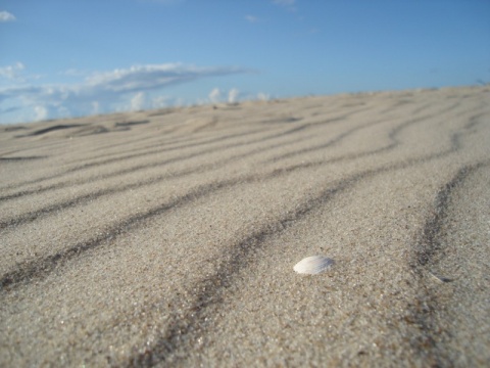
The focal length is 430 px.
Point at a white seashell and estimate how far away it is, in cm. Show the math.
Location: (313, 265)
Opposite edges: (293, 268), (334, 262)
Span in the image = √((334 - 293)² + (268 - 262)²) = 41 px
Actual span ≈ 1.9 cm
Distance = focal length · actual span / span in the image = 430 · 1.9 / 41 = 19.9 cm
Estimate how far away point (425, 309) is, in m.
0.167
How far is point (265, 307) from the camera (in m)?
0.175
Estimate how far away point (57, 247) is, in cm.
22.6
